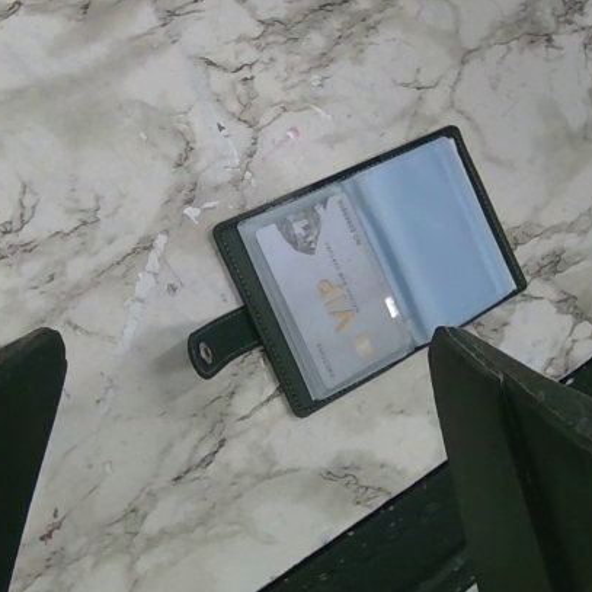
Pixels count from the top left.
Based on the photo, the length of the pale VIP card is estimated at 8.7 centimeters.
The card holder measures 10.0 centimeters across.
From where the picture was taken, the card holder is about 32.6 centimeters away.
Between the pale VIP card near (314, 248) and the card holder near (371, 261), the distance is 3.2 centimeters.
